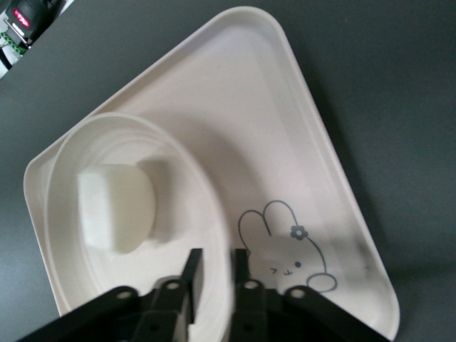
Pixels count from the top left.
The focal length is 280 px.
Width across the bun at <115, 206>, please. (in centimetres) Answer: 5.1 cm
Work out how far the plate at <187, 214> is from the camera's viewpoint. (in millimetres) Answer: That's 204 mm.
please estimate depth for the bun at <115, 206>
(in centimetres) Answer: I'd say 18.1 cm.
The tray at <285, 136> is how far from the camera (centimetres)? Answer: I'd say 17.0 cm.
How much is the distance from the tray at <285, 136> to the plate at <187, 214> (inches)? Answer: Best guess: 3.6 in.
